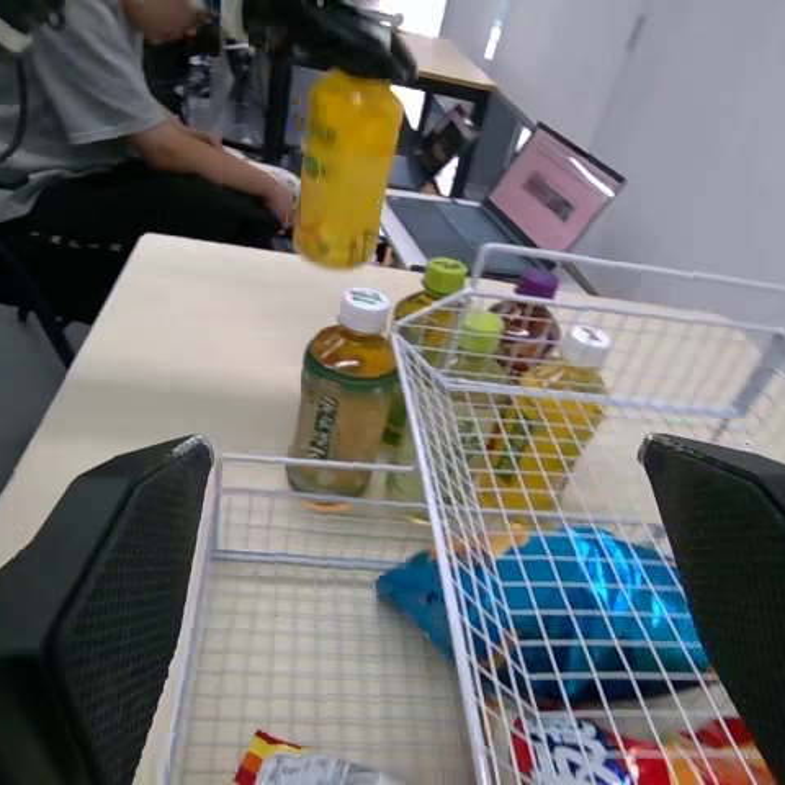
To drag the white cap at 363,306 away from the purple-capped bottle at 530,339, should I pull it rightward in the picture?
No
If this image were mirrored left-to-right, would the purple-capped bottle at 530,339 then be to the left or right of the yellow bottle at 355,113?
Left
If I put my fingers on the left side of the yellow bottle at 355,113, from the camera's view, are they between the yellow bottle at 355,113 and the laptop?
No
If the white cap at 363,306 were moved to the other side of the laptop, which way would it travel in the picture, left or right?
Right
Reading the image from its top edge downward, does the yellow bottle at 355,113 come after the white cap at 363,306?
No
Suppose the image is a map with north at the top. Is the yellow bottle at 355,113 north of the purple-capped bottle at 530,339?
Yes
